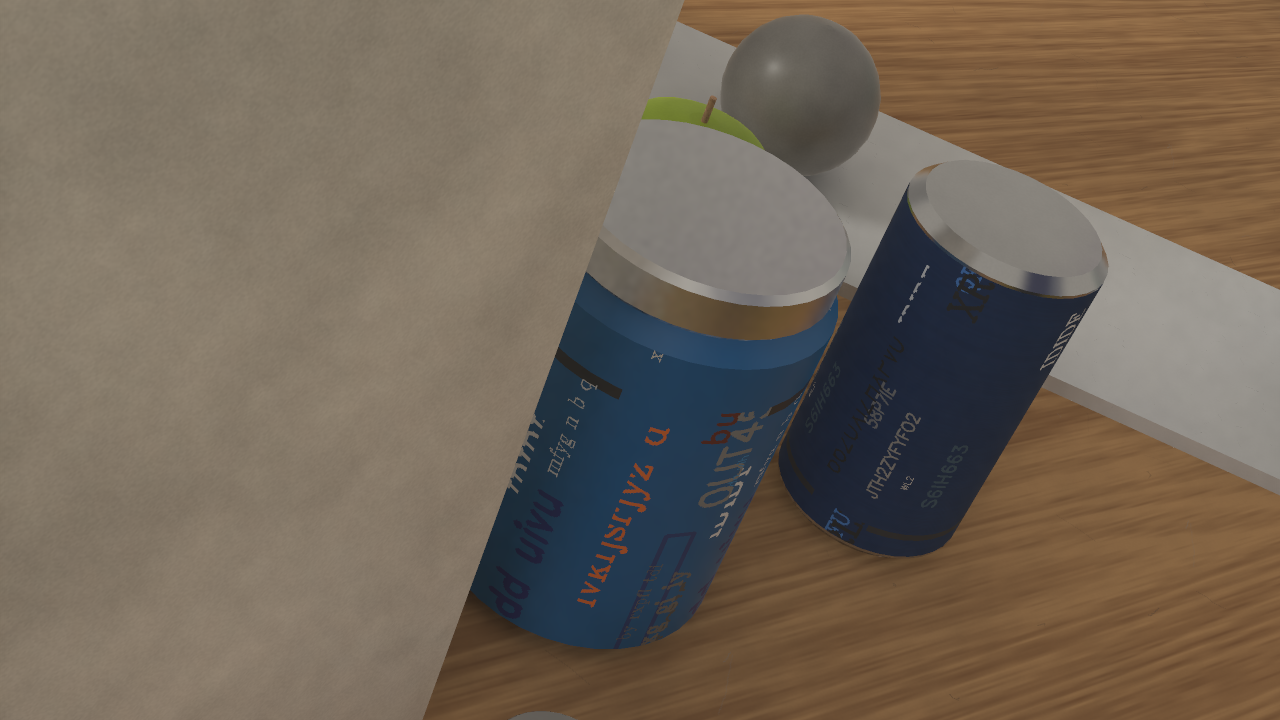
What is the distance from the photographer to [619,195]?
44.4 centimetres

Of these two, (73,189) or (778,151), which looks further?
(778,151)

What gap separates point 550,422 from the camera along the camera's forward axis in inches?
18.05

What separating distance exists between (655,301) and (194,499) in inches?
5.80

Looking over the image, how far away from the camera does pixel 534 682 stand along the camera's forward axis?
49.3 cm

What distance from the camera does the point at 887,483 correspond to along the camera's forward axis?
21.86 inches

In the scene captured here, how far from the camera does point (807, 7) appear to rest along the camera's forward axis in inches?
35.01

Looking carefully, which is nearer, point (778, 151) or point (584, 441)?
point (584, 441)

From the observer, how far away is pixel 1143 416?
68.2cm

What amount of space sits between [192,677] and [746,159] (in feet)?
0.69

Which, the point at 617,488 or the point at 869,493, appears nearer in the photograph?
the point at 617,488

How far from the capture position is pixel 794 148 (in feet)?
2.31

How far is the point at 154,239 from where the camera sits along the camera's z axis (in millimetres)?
263

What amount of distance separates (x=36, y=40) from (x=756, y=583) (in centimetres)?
36.6

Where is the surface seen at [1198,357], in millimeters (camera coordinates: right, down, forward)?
(235, -1, 730)

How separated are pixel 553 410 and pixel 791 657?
0.422 feet

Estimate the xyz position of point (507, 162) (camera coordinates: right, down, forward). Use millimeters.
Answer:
(-24, -36, 318)

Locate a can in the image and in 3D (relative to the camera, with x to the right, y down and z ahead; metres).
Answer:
(939, 356), at (0.090, -0.001, 0.525)

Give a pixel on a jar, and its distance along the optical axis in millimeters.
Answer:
(666, 390), 440 millimeters
